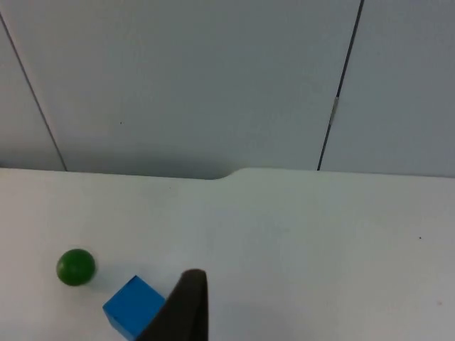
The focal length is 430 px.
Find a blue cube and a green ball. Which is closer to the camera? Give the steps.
Blue cube: pixel (134, 307), depth ~ 47.0 cm
Green ball: pixel (75, 266), depth ~ 51.9 cm
Compare the depths: 47.0 < 51.9
Answer: blue cube
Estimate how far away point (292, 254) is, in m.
0.58
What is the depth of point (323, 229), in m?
0.60
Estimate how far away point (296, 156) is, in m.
0.65
